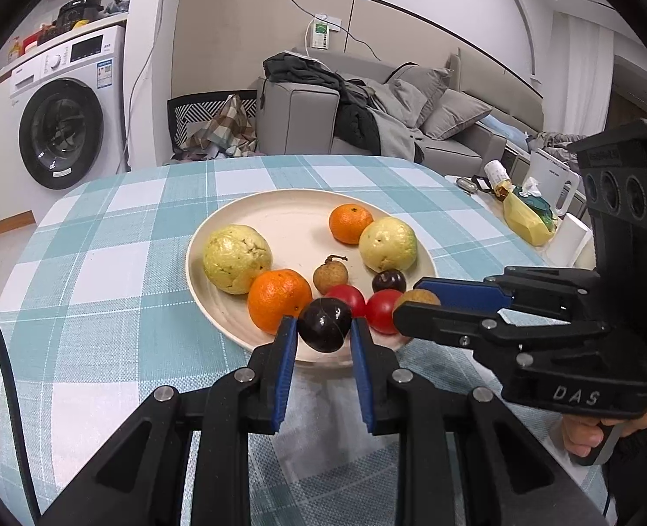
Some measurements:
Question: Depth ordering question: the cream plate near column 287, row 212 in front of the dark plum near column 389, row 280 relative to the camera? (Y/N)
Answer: N

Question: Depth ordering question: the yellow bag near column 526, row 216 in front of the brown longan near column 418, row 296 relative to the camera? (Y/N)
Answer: N

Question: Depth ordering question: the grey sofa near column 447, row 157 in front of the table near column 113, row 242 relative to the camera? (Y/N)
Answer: N

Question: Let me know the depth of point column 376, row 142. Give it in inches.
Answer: 37.5 inches

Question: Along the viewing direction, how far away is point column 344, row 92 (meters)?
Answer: 0.855 meters

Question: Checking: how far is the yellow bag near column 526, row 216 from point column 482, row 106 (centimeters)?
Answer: 110.1 centimeters

